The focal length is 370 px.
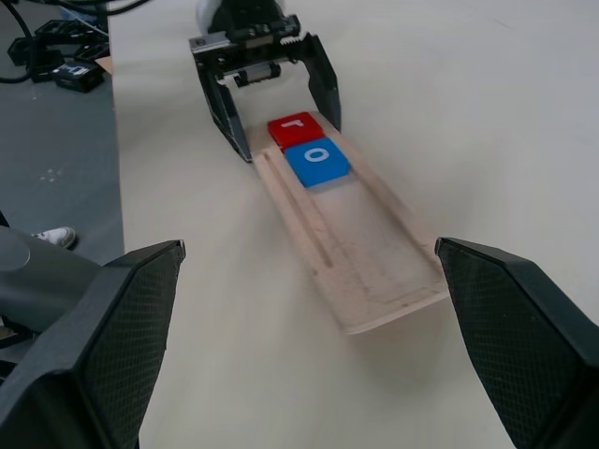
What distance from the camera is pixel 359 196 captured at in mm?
205

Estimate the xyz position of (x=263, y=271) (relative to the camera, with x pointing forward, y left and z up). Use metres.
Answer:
(0.201, 0.017, -0.026)

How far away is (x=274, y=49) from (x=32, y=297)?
0.34 metres

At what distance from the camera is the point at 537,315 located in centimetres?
6.3

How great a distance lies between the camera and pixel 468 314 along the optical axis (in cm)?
8.7

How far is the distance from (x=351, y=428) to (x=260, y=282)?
0.269 ft

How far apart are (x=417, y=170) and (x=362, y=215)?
0.07 metres

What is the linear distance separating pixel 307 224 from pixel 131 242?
11.0 cm

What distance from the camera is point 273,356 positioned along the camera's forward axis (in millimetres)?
168

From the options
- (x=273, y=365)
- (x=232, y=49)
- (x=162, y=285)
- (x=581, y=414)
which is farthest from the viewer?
(x=232, y=49)

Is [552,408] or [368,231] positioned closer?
[552,408]

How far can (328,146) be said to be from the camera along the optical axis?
0.770 ft

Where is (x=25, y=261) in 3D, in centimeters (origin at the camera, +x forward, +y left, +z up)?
(36.9, 27.1, -3.8)

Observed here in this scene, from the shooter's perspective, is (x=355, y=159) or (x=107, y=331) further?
(x=355, y=159)

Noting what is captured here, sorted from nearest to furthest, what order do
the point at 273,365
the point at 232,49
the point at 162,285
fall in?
the point at 162,285 < the point at 273,365 < the point at 232,49

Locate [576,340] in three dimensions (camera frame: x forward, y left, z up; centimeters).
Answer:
(5.7, -4.4, -1.8)

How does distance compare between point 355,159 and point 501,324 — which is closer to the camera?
point 501,324

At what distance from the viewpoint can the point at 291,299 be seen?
0.615 feet

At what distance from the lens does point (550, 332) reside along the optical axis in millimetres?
60

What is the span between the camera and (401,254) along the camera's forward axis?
0.17 meters

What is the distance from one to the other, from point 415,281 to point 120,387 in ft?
0.42

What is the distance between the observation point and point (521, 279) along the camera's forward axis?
6.9cm
